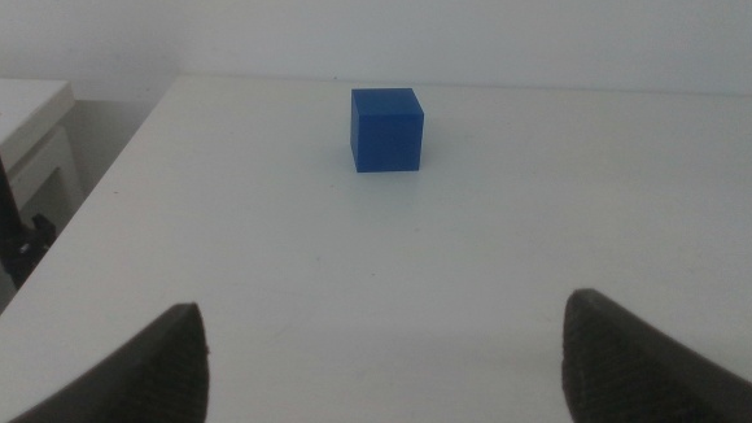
is the dark stand pole left of the jaws
Reply YES or NO. YES
Straight-line distance, gripper fingertips to the blue cube? It measures 337 mm.
How deep is the dark stand pole relative to the fingertips, in the gripper's pointing direction? The dark stand pole: 321 mm.
